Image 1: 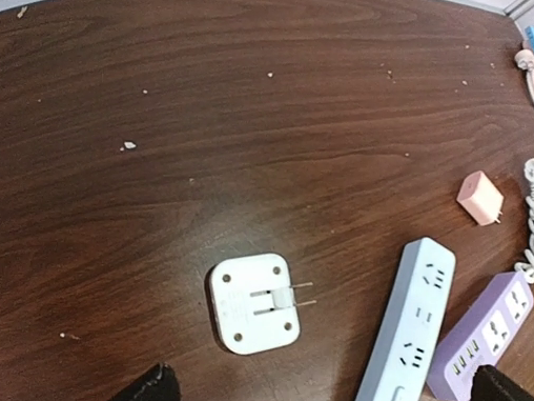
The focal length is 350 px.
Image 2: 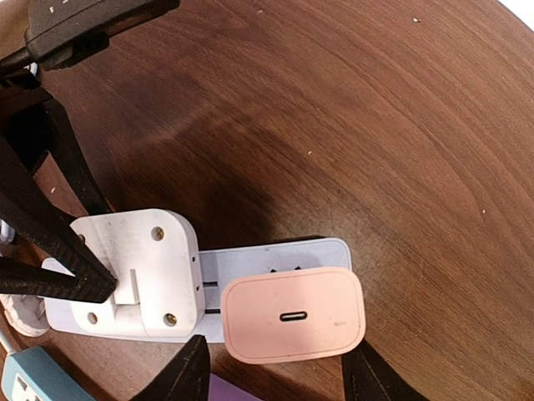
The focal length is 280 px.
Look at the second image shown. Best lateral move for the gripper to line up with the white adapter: left.
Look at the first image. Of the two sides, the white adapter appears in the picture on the right.
